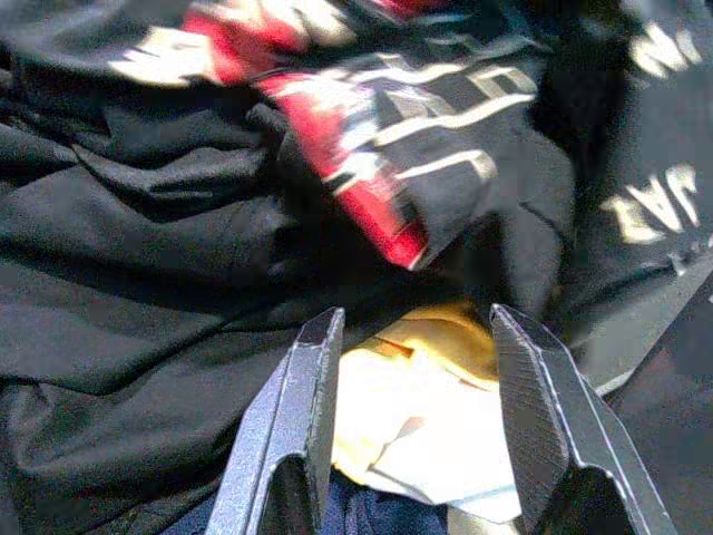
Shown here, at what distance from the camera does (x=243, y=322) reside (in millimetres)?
181

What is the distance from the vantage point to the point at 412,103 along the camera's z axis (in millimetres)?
134

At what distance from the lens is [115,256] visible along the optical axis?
0.17m

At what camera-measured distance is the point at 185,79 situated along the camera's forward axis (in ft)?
0.51

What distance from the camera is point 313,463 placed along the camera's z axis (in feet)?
0.23

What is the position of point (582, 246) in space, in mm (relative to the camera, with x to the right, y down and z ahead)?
(67, -6, 139)

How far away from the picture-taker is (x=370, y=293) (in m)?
0.18

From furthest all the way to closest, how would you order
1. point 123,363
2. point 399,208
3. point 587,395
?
1. point 123,363
2. point 399,208
3. point 587,395

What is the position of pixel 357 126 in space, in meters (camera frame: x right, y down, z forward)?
(-0.002, -0.037, 0.124)

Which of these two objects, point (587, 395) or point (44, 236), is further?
point (44, 236)

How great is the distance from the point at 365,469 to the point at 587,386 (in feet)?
0.32

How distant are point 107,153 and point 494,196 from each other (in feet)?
0.48

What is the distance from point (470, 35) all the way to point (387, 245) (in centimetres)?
9.8

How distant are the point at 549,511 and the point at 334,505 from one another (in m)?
0.10

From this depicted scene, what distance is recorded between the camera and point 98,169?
0.566ft

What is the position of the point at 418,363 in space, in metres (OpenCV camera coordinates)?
(0.022, 0.040, 0.184)

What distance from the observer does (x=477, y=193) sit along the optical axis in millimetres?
124

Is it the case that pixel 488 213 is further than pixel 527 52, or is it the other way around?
pixel 527 52

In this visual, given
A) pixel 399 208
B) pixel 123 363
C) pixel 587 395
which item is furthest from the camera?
pixel 123 363

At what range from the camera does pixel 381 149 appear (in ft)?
0.40

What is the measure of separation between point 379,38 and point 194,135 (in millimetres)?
76

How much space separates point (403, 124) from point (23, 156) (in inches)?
6.51

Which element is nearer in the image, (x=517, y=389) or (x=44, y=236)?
(x=517, y=389)
